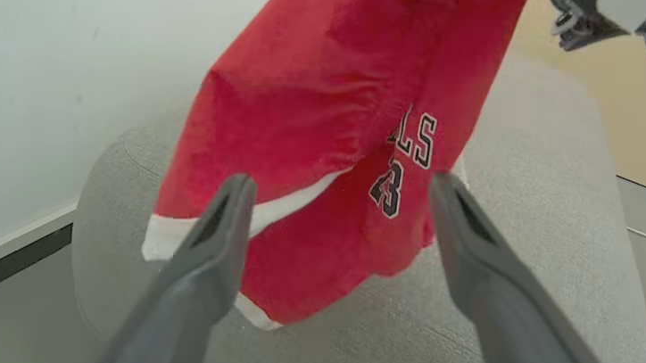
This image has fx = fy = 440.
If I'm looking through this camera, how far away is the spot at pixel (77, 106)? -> Depth: 0.627m.
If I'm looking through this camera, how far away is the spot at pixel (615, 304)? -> Depth: 0.362m.
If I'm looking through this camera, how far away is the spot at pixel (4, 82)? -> Depth: 0.522m.
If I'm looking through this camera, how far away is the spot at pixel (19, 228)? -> Depth: 0.635m.
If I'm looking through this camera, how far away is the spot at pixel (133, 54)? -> Depth: 0.672m.
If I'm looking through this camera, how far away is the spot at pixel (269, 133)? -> Depth: 0.215m.
